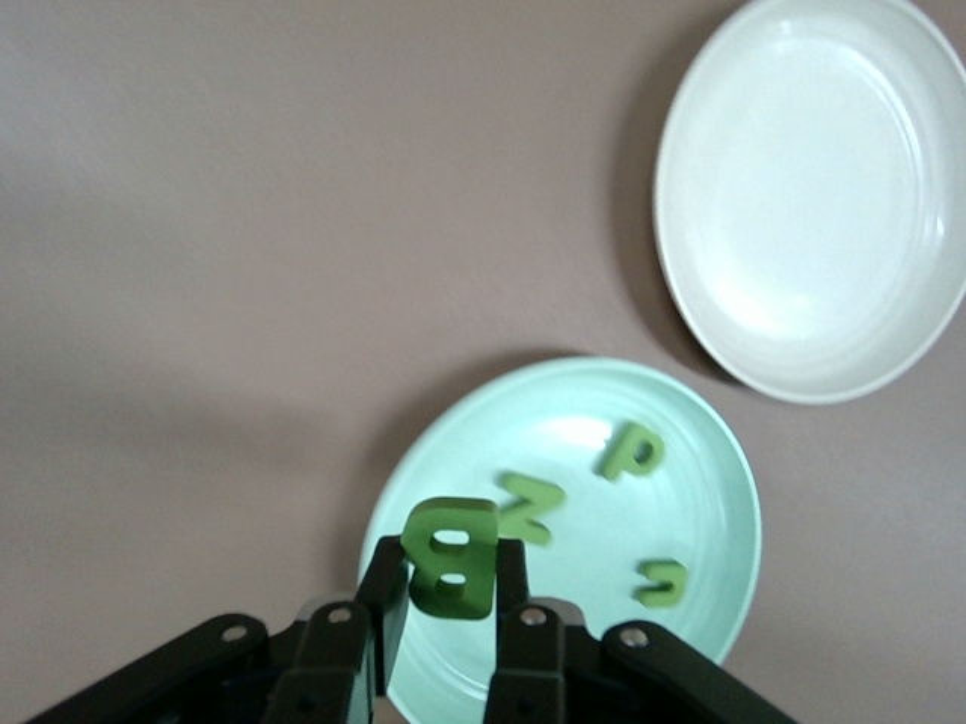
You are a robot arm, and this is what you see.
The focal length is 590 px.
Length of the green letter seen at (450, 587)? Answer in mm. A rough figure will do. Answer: 30 millimetres
